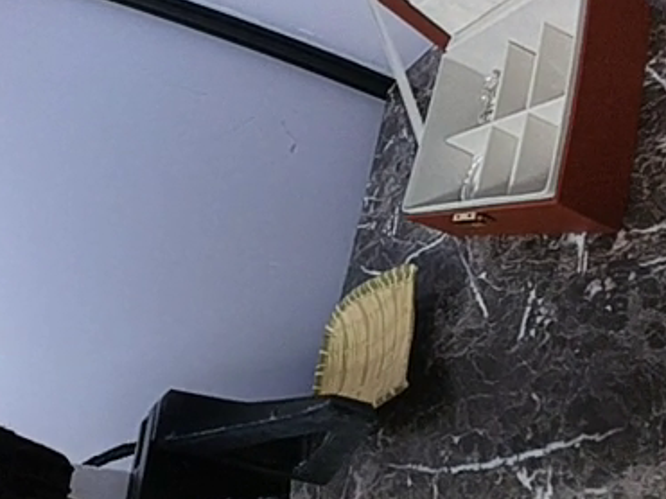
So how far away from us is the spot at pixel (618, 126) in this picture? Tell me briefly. It's about 37 cm away.
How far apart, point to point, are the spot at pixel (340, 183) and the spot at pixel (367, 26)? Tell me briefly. That's roughly 24 cm.
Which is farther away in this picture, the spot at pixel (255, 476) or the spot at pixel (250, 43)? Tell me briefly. I think the spot at pixel (250, 43).
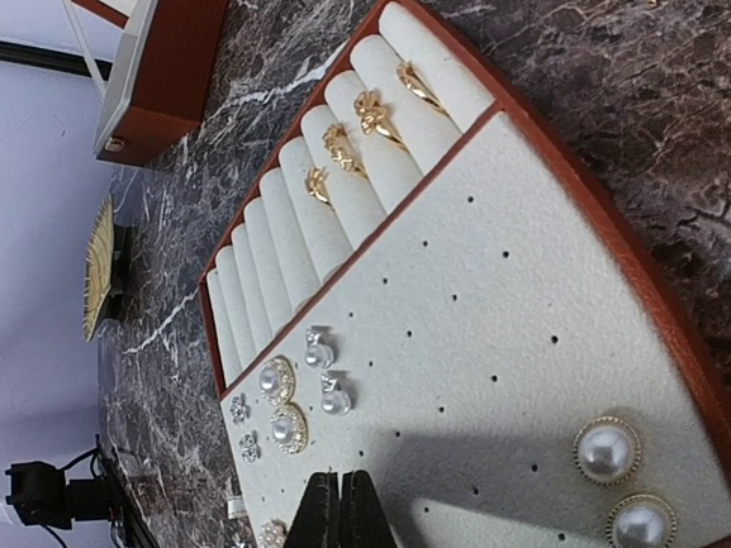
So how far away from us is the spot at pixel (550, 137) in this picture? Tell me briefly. It's about 7 cm away.
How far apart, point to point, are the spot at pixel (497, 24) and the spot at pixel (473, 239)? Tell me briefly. That's roughly 7 cm.
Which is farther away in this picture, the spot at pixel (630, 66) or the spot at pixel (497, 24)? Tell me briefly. I think the spot at pixel (497, 24).
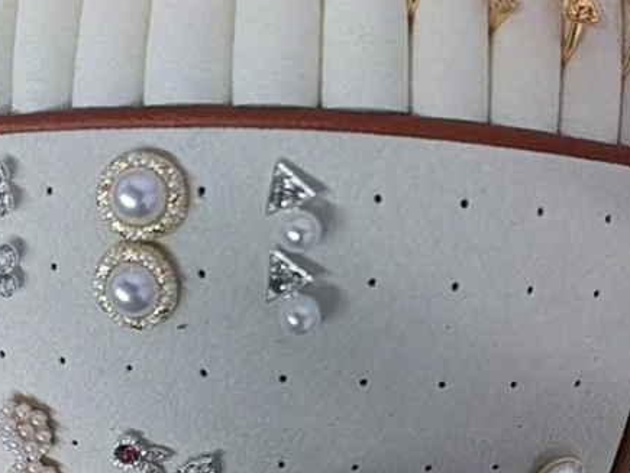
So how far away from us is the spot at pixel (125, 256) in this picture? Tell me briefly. It's about 8 cm away.
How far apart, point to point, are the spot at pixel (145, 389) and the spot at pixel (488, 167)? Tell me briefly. That's roughly 7 cm.
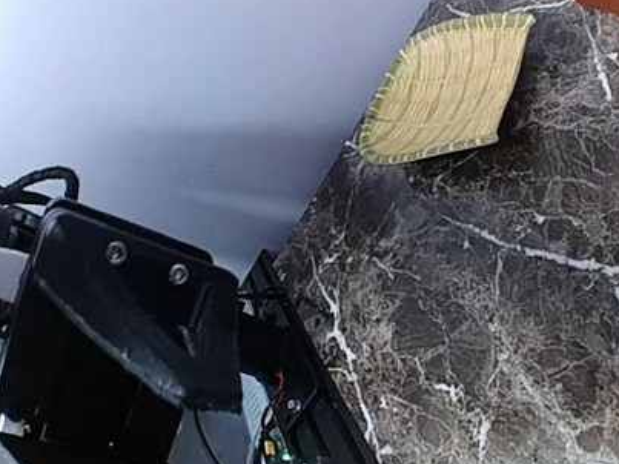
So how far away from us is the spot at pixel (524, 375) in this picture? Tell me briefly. It's about 31 cm away.
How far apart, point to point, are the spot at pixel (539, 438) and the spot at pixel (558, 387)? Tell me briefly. That's roughly 3 cm.
